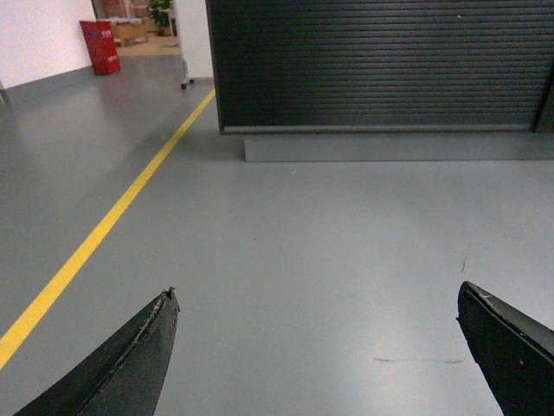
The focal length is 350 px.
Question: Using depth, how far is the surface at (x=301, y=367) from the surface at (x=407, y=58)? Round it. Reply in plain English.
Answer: A straight line from the surface at (x=301, y=367) to the surface at (x=407, y=58) would be 4 ft long.

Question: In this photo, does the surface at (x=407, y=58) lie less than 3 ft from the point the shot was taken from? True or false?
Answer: false

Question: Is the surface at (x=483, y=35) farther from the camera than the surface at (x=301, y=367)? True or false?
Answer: true

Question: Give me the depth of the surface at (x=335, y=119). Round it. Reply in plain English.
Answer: As far as I can tell, the surface at (x=335, y=119) is 5 ft from the camera.

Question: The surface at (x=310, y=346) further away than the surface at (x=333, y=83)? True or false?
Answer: false

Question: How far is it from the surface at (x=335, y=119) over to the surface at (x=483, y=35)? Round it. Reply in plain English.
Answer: The distance of the surface at (x=335, y=119) from the surface at (x=483, y=35) is about 2 ft.

